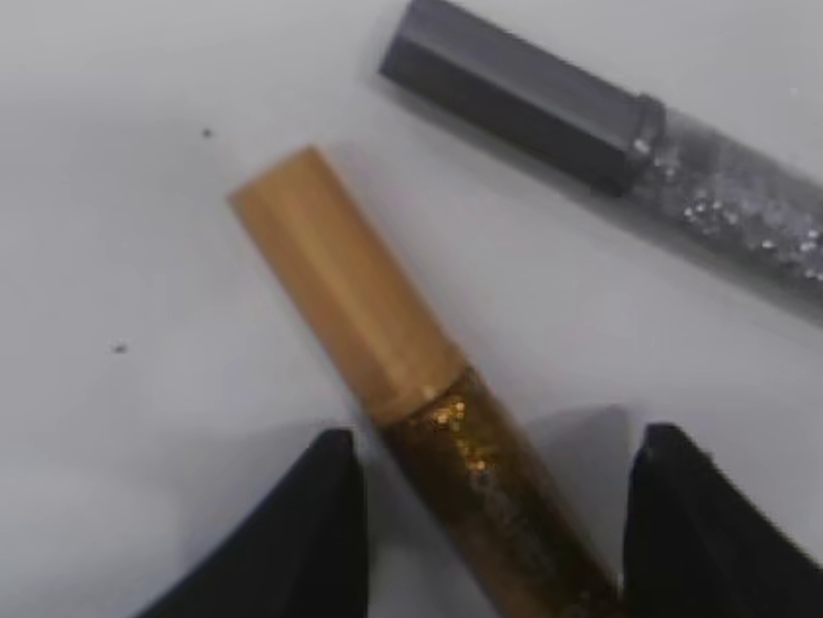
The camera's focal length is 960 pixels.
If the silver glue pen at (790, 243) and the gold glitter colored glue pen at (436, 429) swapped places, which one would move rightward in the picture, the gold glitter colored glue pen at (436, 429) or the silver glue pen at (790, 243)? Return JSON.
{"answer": "the gold glitter colored glue pen"}
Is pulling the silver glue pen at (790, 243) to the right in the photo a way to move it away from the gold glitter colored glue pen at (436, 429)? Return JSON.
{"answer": "yes"}
